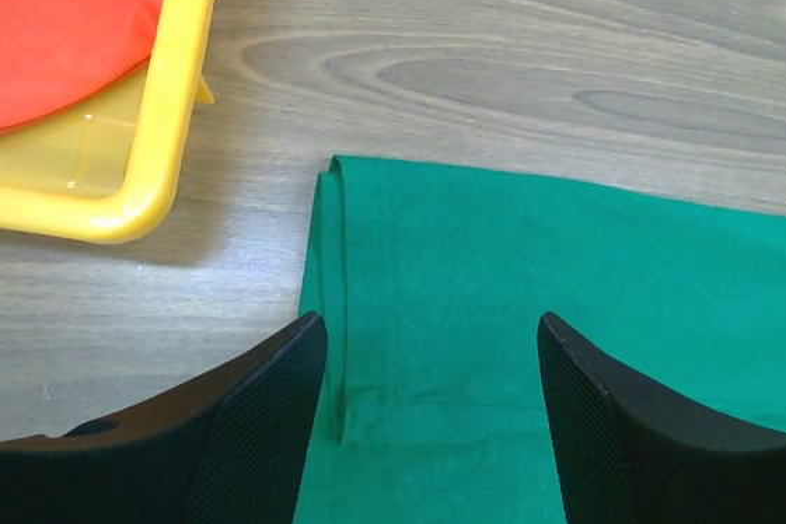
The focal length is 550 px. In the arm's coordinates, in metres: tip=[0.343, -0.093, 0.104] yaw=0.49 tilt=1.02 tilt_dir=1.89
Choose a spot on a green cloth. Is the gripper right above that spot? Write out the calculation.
Green cloth: at (758, 313)
Spot straight below the gripper: (385, 325)
Gap right in the picture: about 0.188 m
Gap up in the picture: about 0.005 m
Picture right, in the arm's axes = (cos(yaw), sin(yaw)) = (cos(0.49), sin(0.49)) = (0.882, 0.471)
Picture up, in the arm's axes = (-sin(yaw), cos(yaw)) = (-0.471, 0.882)
Move = gap right * picture right + gap up * picture up = 0.188 * (0.882, 0.471) + 0.005 * (-0.471, 0.882) = (0.163, 0.093) m
Target = tip + move = (0.343, -0.093) + (0.163, 0.093) = (0.506, 0.000) m
Distance to move = sqrt(0.163^2 + 0.093^2) = 0.188 m
Lined up (within 0.02 m)? 0.188 >= 0.02, so no
